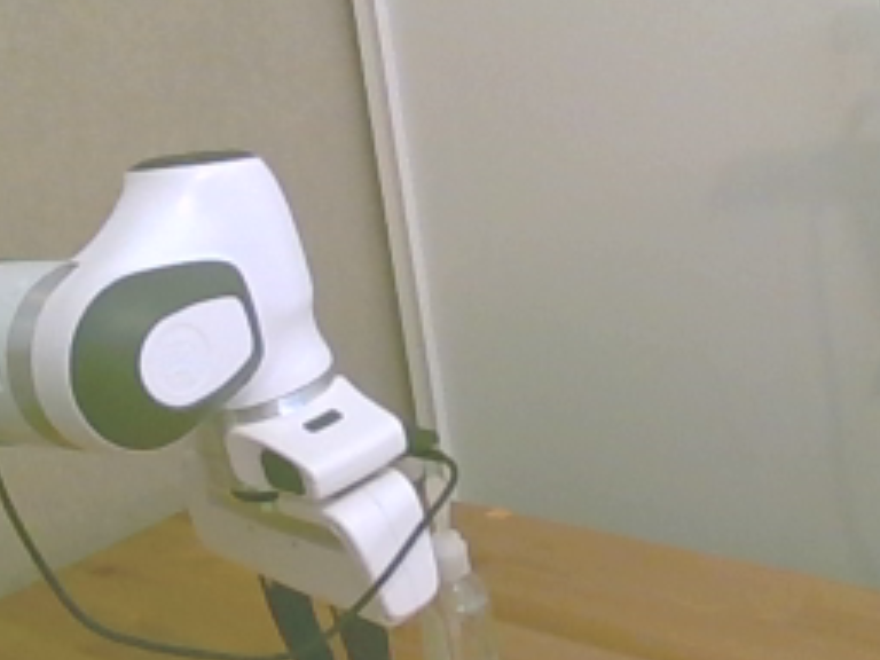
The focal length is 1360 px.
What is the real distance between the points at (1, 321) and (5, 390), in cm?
3.3
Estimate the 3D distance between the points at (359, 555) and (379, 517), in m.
0.022
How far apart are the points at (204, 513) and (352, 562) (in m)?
0.156
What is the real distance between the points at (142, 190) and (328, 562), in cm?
22.2
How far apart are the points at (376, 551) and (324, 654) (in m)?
0.167
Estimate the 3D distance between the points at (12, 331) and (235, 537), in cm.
22.1
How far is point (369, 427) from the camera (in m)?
0.714
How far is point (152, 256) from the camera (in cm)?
65.7
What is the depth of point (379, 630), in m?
0.772
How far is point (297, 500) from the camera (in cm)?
71.4
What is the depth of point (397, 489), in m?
0.712
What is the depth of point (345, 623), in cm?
76.4
